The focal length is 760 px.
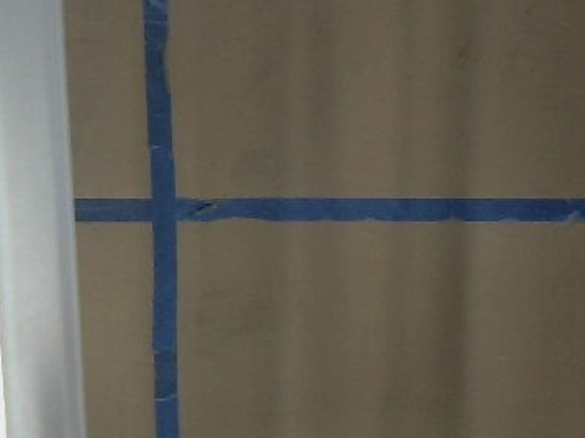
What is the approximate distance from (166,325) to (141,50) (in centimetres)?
11.7

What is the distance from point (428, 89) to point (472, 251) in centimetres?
7.3

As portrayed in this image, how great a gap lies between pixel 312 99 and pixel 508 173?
3.53 inches

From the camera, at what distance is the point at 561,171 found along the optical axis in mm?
322

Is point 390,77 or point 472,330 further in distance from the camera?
point 472,330

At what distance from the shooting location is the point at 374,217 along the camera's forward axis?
32.5 cm

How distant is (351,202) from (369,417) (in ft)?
0.33

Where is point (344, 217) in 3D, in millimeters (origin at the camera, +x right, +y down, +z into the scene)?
(22, -1, 325)

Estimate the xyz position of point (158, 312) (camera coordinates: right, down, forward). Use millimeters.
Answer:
(-58, 40, 333)

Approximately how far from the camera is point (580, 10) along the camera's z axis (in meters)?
0.31

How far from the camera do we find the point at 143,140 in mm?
316

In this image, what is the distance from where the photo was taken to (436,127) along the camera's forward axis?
1.040ft

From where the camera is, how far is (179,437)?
0.35m

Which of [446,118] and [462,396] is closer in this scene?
[446,118]

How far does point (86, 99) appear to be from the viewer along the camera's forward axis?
1.020 feet

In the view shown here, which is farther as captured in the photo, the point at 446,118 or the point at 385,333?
the point at 385,333

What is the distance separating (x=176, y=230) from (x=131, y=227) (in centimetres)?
1.9

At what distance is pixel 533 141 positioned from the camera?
0.32 metres

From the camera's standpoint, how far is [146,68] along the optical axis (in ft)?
1.01

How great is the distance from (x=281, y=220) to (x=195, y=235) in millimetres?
37

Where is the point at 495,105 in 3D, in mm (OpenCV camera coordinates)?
(85, -47, 315)
